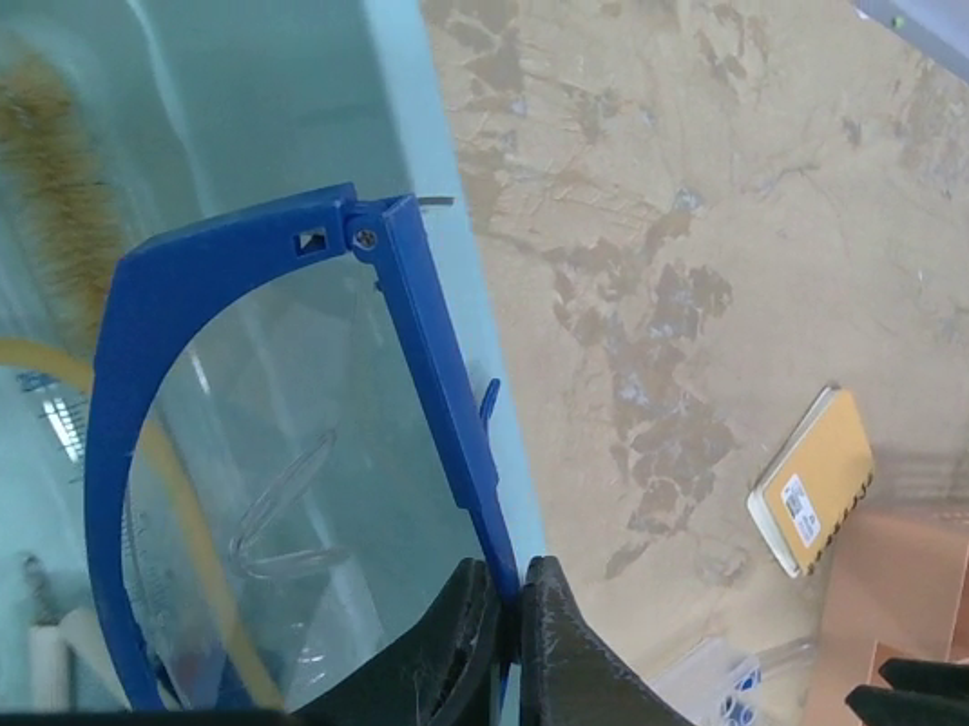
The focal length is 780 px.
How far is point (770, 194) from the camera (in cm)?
44.1
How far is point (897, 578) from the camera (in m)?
0.51
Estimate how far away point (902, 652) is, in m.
0.52
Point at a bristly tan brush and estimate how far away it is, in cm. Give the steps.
Position in the image: (15, 98)
Edge pixels: (18, 207), (102, 168)
Apparent size = √((102 − 18)² + (207 − 168)²) = 93 px
Physical size ≈ 2.5 cm
Depth = focal length × physical size ÷ apparent size = 780 × 2.5 ÷ 93 = 21.0 cm
